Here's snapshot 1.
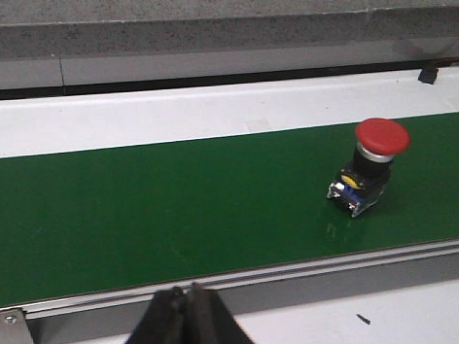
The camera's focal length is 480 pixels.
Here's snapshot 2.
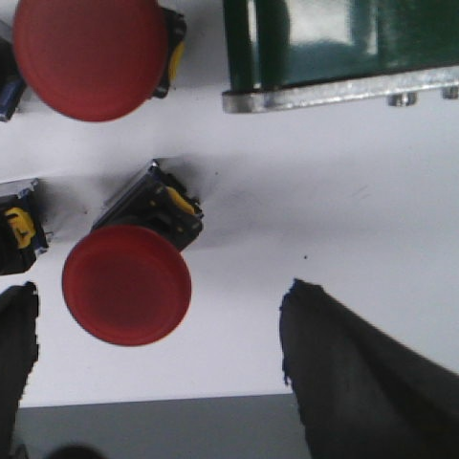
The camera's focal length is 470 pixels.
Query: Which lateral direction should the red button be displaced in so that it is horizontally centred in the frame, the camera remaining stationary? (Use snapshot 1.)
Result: left
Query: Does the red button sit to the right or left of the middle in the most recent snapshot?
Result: left
